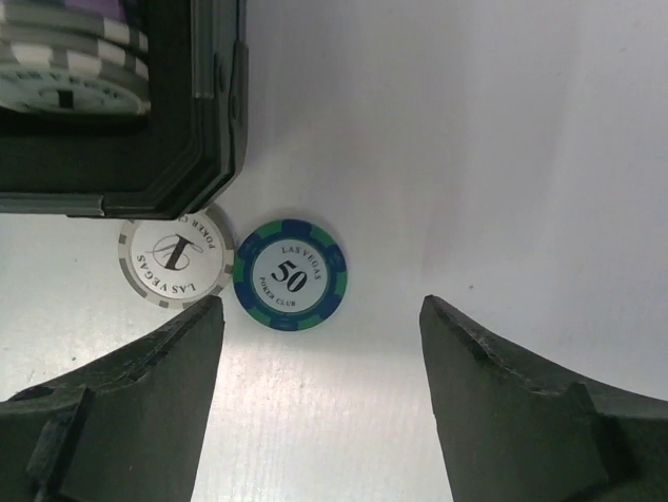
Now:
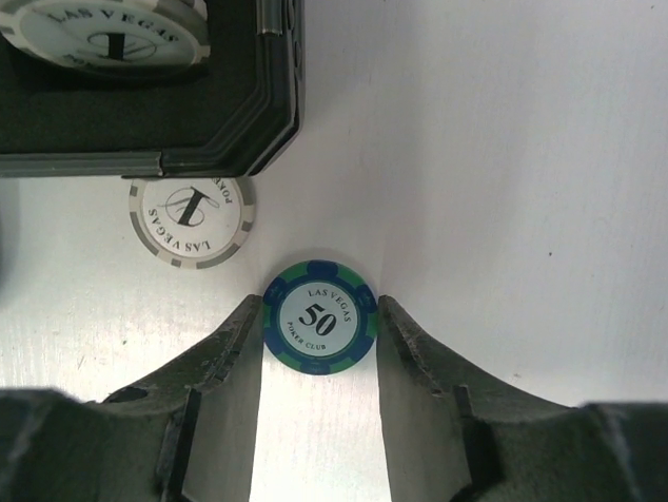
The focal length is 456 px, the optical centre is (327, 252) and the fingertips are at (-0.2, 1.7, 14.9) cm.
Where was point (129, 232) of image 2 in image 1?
[81, 256]
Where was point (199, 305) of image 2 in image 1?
[147, 325]
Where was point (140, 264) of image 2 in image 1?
[92, 286]
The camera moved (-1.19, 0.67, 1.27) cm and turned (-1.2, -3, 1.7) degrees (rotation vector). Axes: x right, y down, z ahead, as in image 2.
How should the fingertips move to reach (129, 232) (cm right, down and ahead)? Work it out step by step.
Same point in image 1: (81, 256)
Lens distortion: small
Corrected for the turn = (81, 256) rotated by (1.2, 3, -1.7) degrees = (111, 253)
Parallax in y = 253 - 232 = 21 px
Pixels from centre = 253 - 252 = 1 px
Depth = (focal length × move down - pixels from centre × move ahead) / parallax = (456 × 0.67 - 1 × 1.27) / 21 = (305.52 - 1.27) / 21 = 304.25 / 21 = 14.5 cm
Right of the camera = (x - centre x) × depth / focal length = (129 - 327) × 14.5 / 456 = -6.3 cm
Down from the camera = (y - centre y) × depth / focal length = (232 - 252) × 14.5 / 456 = -0.6 cm
From the fingertips = (right, down, depth) - fingertips = (-6.3, -0.6, 14.5) - (-0.2, 1.7, 14.9) = (-6.1, -2.3, -0.4) cm
Between the fingers? no
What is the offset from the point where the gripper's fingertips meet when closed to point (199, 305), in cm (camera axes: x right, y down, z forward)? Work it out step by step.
Same point in image 1: (147, 325)
Lens distortion: small
Corrected for the turn = (147, 325) rotated by (1.2, 3, -1.7) degrees = (177, 319)
Parallax in x = 177 - 199 = -22 px
Pixels from centre = 177 - 327 = -150 px
Depth = (focal length × move right - pixels from centre × move ahead) / parallax = (456 × (-1.19) - (-150) × 1.27) / (-22) = (-542.64 - (-190.5)) / (-22) = -352.14 / (-22) = 16.0 cm
Right of the camera = (x - centre x) × depth / focal length = (199 - 327) × 16.0 / 456 = -4.5 cm
Down from the camera = (y - centre y) × depth / focal length = (305 - 252) × 16.0 / 456 = 1.9 cm
From the fingertips = (right, down, depth) - fingertips = (-4.5, 1.9, 16.0) - (-0.2, 1.7, 14.9) = (-4.3, 0.2, 1.1) cm
Between the fingers? maybe
